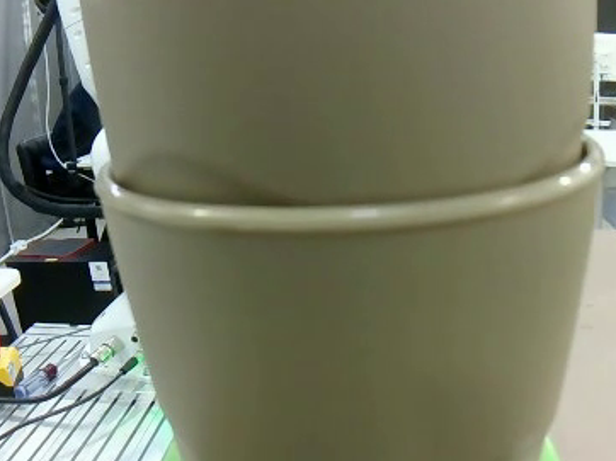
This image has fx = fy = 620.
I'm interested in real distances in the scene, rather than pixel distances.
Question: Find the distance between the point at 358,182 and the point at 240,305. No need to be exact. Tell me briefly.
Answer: Looks like 2 cm.

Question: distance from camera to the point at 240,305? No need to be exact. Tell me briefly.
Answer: About 7 cm.

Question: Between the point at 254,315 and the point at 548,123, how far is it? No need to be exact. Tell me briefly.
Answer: They're about 4 cm apart.

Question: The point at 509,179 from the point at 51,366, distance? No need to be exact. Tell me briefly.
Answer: Just about 97 cm.

